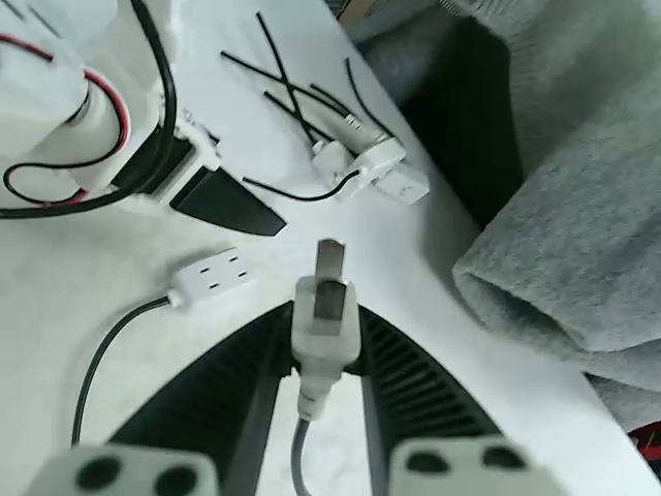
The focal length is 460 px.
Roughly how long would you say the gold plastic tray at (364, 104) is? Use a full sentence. I don't see the gold plastic tray anywhere in the frame.
Can you see the white two-prong plug? Write 1 for yes and 0 for no. 1
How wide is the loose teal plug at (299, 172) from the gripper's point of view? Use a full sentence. No loose teal plug in view, so I can't say.
